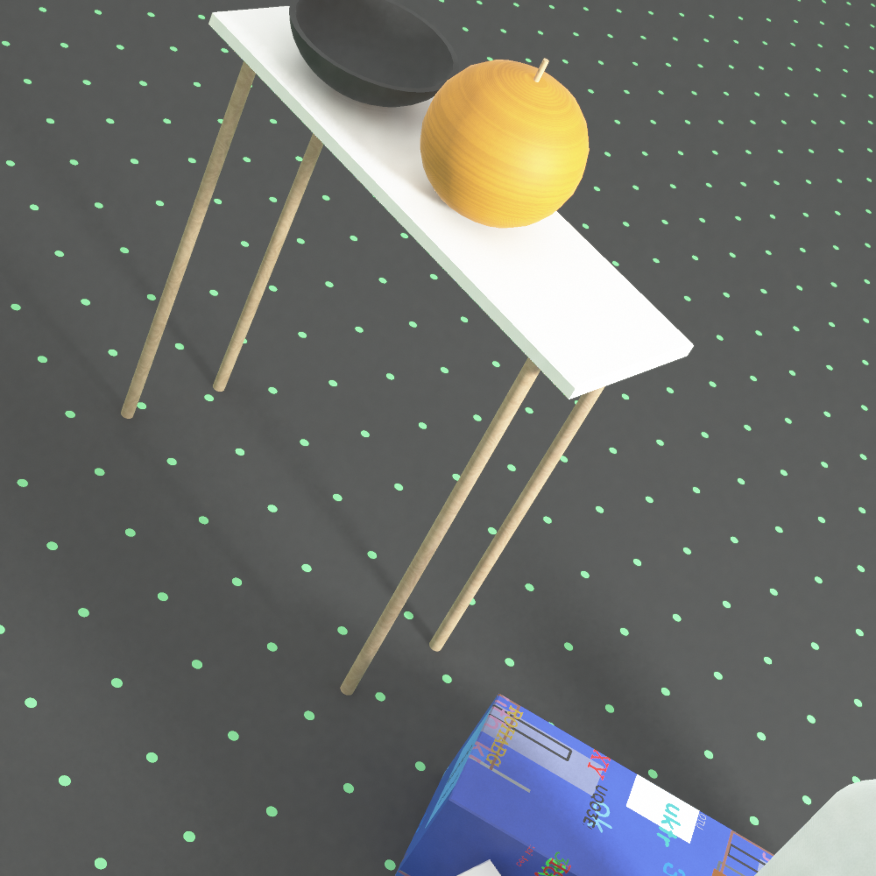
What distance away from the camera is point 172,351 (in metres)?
0.928

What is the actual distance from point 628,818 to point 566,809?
0.104 feet

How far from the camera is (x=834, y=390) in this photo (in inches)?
46.43

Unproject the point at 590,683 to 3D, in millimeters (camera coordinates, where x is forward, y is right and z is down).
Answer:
(868, 85, 137)

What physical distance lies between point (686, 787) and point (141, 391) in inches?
14.46

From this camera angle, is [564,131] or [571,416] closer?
[564,131]

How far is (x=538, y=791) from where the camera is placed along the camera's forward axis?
0.708m

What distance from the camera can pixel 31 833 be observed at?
677mm

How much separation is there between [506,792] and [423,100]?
315mm

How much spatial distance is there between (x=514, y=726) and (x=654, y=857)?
0.086m

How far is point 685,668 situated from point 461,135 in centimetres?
39.2

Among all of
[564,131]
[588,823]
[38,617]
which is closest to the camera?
[564,131]

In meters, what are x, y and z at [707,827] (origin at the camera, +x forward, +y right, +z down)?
(0.731, 0.126, 0.182)

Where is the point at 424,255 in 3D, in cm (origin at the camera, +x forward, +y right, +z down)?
(109.8, -1.0, -12.8)

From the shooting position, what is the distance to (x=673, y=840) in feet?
2.355

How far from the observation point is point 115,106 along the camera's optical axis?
108.2 cm

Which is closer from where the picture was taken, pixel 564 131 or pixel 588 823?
pixel 564 131

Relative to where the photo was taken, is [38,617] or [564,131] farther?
[38,617]

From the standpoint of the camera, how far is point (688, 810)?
2.407 ft

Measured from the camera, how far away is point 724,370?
3.742 feet

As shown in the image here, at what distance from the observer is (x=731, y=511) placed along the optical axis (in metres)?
1.026

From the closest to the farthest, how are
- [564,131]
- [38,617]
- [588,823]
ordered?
[564,131] → [588,823] → [38,617]

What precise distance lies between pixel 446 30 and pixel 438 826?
32.94 inches
